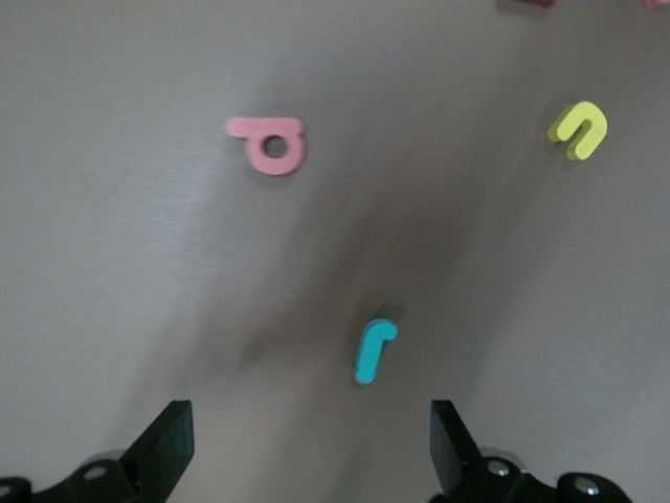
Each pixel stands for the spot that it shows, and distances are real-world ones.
The direct distance between the point at (489, 24) and the point at (427, 140) works out to 2.4 in.
The point at (248, 474) lies at roughly 8.1 in from the camera.
The distance from the camera to the point at (489, 24) is 7.5 in.
